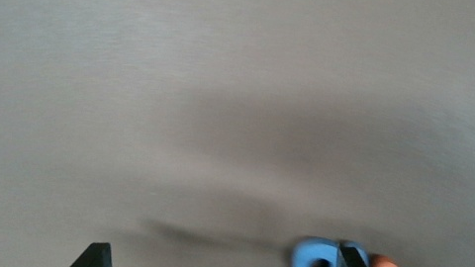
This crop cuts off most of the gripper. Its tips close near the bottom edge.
<question>How close are the fingertips to the blue letter at (315,266), distance-wise?</question>
<answer>roughly 46 mm</answer>
